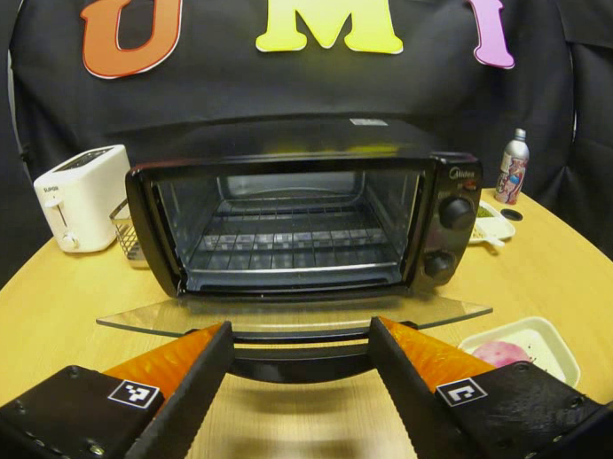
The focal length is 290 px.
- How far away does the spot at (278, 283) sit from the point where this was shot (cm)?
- 28.7cm.
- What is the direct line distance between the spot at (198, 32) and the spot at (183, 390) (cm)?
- 64.3cm.
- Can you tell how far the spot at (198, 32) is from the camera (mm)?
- 413mm.
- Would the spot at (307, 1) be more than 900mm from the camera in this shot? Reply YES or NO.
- NO.
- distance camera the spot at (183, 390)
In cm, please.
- 7.9cm.
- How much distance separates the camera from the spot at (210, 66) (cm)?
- 45.5cm.
